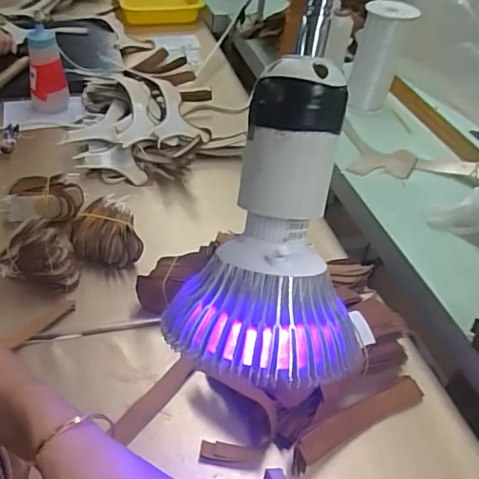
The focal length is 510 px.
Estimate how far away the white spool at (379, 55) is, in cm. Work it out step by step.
Edge pixels: (396, 1), (352, 109)
Actual size: about 19.0 cm
Apparent size = sqrt((396 - 352)^2 + (109 - 1)^2) = 117 px
Depth = focal length * actual size / apparent size = 510 * 19.0 / 117 = 82.8 cm
